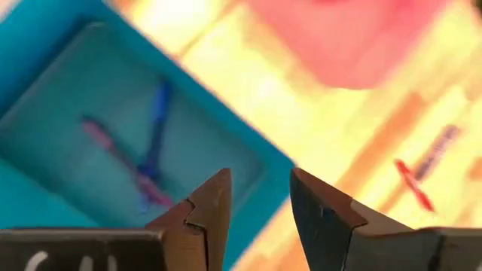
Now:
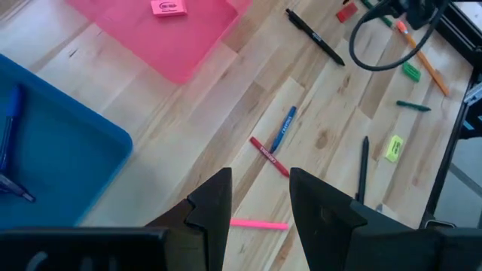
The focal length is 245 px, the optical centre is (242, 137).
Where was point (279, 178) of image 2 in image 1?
[419, 208]
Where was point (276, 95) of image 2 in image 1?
[434, 110]
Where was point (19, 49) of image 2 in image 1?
[163, 33]
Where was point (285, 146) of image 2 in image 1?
[434, 174]
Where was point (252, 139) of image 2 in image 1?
[397, 161]
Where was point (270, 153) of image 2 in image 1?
[415, 179]
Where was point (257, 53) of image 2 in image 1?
[423, 51]
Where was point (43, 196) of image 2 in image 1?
hidden
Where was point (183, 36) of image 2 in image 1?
[341, 23]
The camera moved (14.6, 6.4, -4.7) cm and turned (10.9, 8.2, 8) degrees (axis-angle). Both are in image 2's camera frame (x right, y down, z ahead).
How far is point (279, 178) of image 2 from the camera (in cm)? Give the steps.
Same point in image 1: (419, 208)
Lens distortion: small
With the camera's turn undone = (419, 208) rotated by (-10.9, -8.2, -8) degrees = (390, 230)
Parallax in x = 390 - 279 = 111 px
Pixels from centre = 390 - 242 = 148 px
Depth = (focal length × move right - pixels from centre × move ahead) / parallax = (245 × 14.6 - 148 × (-4.7)) / 111 = (3577 - (-695.6)) / 111 = 4272.6 / 111 = 38.5 cm
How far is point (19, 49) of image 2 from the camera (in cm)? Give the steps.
Same point in image 1: (163, 33)
Lens distortion: small
With the camera's turn undone = (163, 33) rotated by (-10.9, -8.2, -8) degrees = (117, 94)
Parallax in x = 117 - 19 = 98 px
Pixels from centre = 117 - 242 = -125 px
Depth = (focal length × move right - pixels from centre × move ahead) / parallax = (245 × 14.6 - (-125) × (-4.7)) / 98 = (3577 - 587.5) / 98 = 2989.5 / 98 = 30.5 cm
